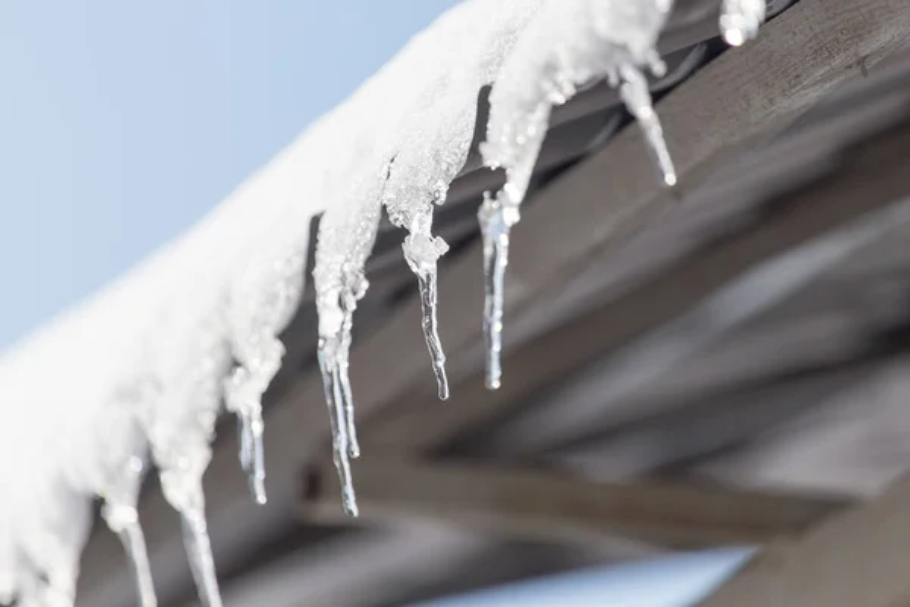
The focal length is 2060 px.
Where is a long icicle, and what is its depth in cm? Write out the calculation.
Location: (495, 275)
Endpoints: (492, 389), (501, 193)
Size in the image = sqrt((501 - 492)^2 + (389 - 193)^2) = 196 px
Actual size ≈ 13.2 cm
Depth = focal length * actual size / size in the image = 2060 * 13.2 / 196 = 138.7 cm
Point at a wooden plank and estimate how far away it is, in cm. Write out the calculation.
Location: (560, 504)
Endpoints: (305, 486), (837, 509)
Size in the image = sqrt((837 - 305)^2 + (509 - 486)^2) = 532 px
Actual size ≈ 72.3 cm
Depth = focal length * actual size / size in the image = 2060 * 72.3 / 532 = 280.0 cm
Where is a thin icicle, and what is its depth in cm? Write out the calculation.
Location: (340, 308)
Endpoints: (346, 512), (373, 160)
Size in the image = sqrt((373 - 346)^2 + (512 - 160)^2) = 353 px
Actual size ≈ 24.7 cm
Depth = focal length * actual size / size in the image = 2060 * 24.7 / 353 = 144.1 cm
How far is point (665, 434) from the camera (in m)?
3.63
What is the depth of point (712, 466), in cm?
386.5
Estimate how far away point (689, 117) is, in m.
1.50
